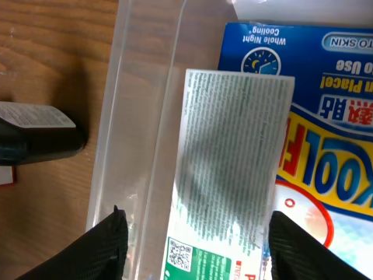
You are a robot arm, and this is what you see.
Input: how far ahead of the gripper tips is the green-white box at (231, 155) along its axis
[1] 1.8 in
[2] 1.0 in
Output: 2
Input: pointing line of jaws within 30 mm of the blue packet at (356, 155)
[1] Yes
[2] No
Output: 2
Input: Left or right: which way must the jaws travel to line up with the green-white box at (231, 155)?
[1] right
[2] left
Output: 1
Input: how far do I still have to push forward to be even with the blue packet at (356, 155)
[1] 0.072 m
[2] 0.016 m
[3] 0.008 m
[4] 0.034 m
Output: 4
